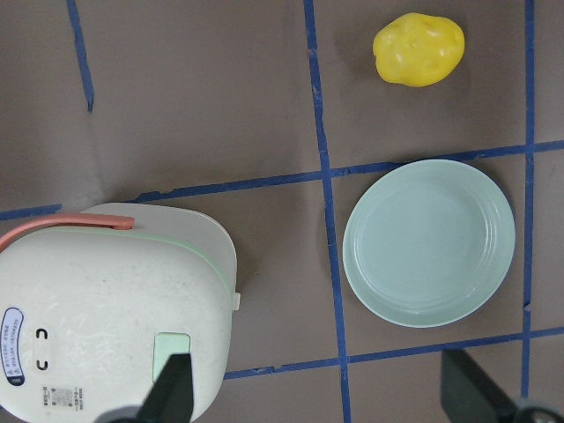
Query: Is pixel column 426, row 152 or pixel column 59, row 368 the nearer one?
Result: That would be pixel column 59, row 368.
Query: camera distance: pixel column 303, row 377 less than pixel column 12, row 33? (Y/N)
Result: N
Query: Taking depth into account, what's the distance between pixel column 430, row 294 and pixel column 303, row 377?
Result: Roughly 19.1 cm.
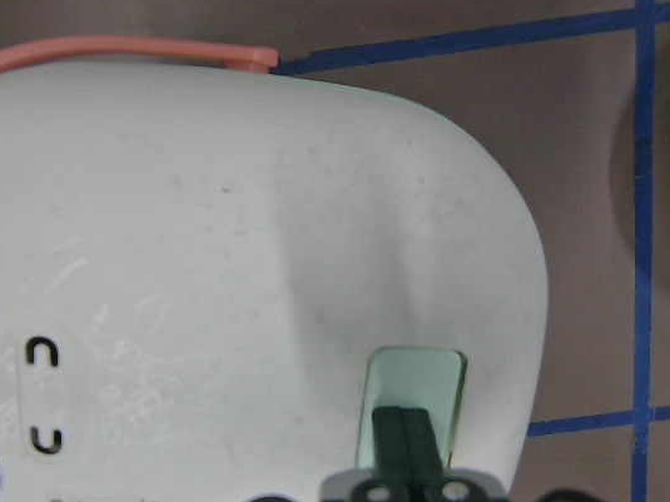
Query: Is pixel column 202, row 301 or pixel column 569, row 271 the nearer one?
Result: That would be pixel column 202, row 301.
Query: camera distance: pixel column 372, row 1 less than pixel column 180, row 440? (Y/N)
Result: N
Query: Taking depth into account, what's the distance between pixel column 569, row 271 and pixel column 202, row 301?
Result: Roughly 25.2 cm.
